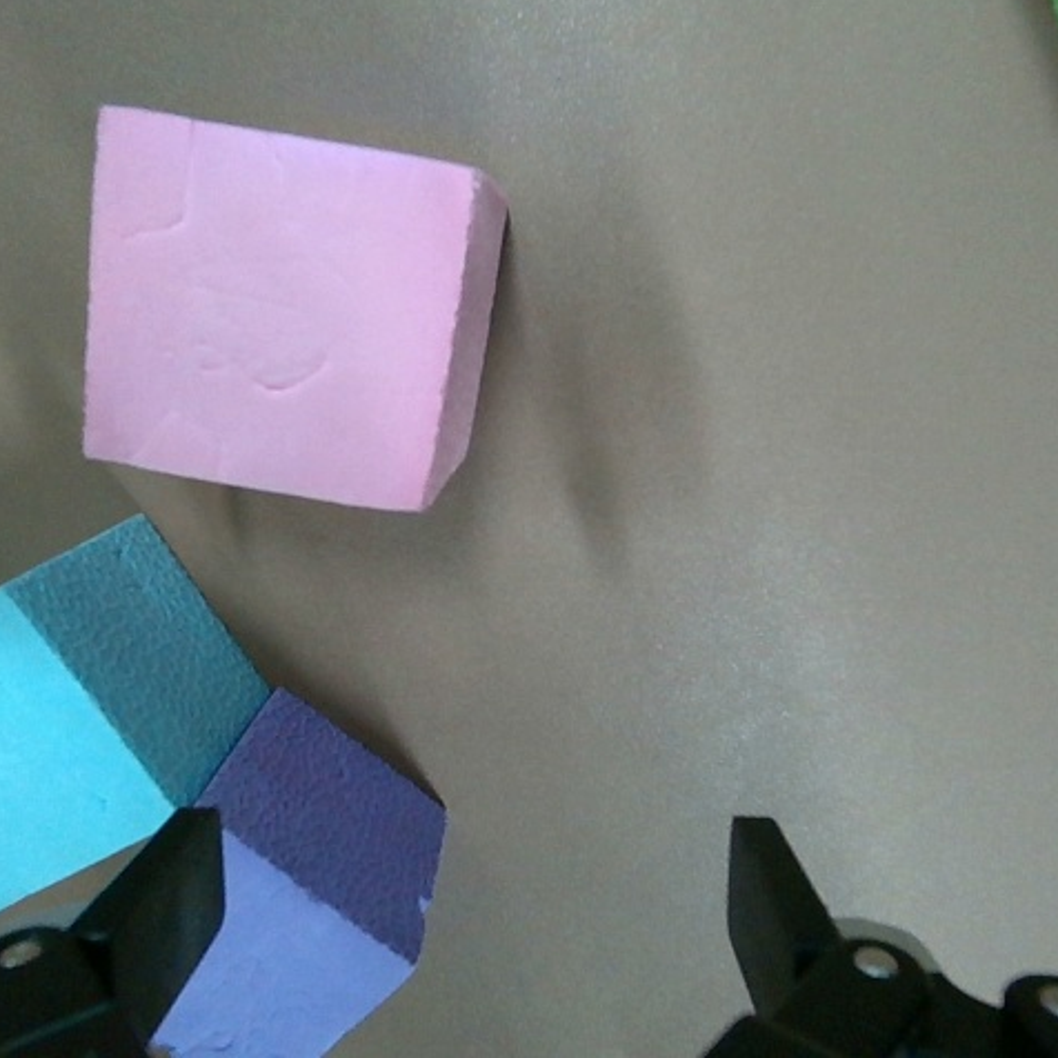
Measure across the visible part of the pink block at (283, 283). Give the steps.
Actual size ~ 6.0 cm
Opposite edges: (249, 487), (308, 139)
Apparent size = sqrt((308 - 249)**2 + (487 - 139)**2) = 353 px
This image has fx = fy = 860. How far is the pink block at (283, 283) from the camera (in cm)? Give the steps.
Depth = focal length * actual size / apparent size = 860 * 6.0 / 353 = 14.6 cm
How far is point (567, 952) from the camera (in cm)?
25.4
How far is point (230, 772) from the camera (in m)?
0.192
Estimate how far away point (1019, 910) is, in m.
0.243
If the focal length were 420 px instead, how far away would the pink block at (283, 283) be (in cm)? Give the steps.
Depth = focal length * actual size / apparent size = 420 * 6.0 / 353 = 7.1 cm
